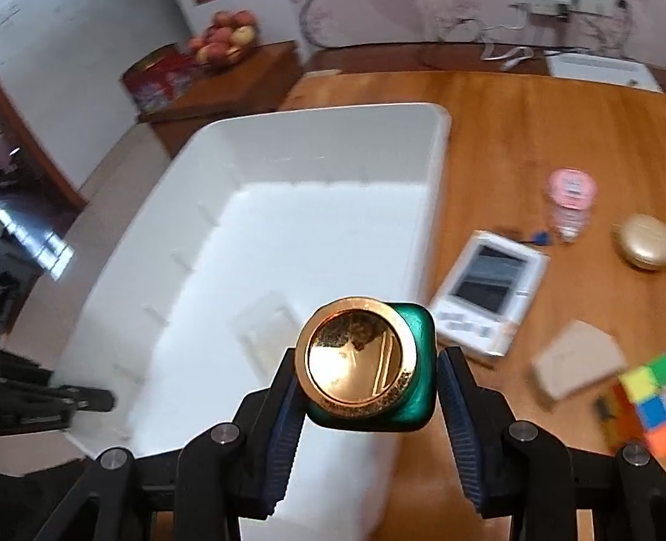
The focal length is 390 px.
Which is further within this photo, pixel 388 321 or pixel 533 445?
pixel 388 321

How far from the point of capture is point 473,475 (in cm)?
6.9

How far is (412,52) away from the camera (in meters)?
1.149

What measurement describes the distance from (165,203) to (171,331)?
119 millimetres

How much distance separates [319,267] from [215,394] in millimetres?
140

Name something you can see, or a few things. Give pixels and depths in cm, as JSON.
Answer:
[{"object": "table", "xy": [588, 165], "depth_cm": 31.8}, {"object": "bin", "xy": [269, 241], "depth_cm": 37.0}]

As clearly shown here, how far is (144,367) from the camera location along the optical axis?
317 mm

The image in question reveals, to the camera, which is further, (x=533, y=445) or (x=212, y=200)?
(x=212, y=200)

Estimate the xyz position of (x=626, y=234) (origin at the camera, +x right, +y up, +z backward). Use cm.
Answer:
(23.7, 2.8, -24.8)

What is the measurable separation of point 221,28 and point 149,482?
1408 mm

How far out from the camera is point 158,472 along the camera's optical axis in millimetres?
71

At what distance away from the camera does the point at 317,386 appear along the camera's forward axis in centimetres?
9.3

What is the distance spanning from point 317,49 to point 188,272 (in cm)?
129.9

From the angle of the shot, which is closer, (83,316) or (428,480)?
(428,480)

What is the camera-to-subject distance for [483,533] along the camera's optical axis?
0.184m

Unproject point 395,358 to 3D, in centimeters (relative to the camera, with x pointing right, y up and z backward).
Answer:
(1.5, -2.2, -9.3)

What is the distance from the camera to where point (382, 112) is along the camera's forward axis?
30.4cm

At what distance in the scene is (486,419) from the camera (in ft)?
0.260
